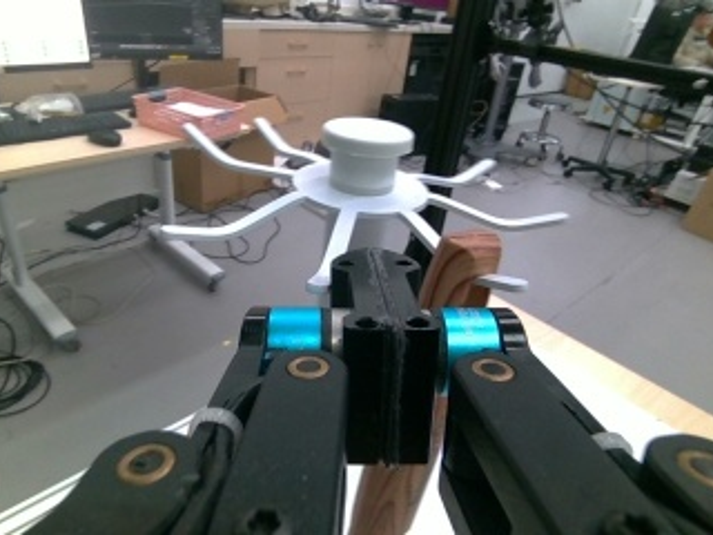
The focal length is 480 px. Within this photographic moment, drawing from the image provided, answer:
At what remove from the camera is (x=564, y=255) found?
2467 millimetres

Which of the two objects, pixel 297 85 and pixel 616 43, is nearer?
pixel 297 85

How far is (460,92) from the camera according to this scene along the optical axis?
1398mm

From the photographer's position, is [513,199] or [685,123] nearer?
[513,199]

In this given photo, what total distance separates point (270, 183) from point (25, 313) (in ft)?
4.636

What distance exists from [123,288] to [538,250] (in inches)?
75.81

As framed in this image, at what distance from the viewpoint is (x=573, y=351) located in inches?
31.23

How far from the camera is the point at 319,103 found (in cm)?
302.4

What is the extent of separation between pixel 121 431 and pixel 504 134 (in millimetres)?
3539

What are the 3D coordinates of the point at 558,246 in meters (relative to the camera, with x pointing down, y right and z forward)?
(-0.109, 1.031, 2.555)

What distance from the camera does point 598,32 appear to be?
4089 mm

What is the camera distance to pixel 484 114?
372.7 cm

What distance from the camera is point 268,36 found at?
2.578 meters

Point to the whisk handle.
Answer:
[462,261]

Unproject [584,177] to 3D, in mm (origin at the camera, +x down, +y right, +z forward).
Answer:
(-644, 1620, 3546)

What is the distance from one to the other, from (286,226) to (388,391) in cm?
228.0

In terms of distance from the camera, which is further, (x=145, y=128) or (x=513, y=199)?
(x=513, y=199)

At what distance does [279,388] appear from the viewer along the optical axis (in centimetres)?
6.5
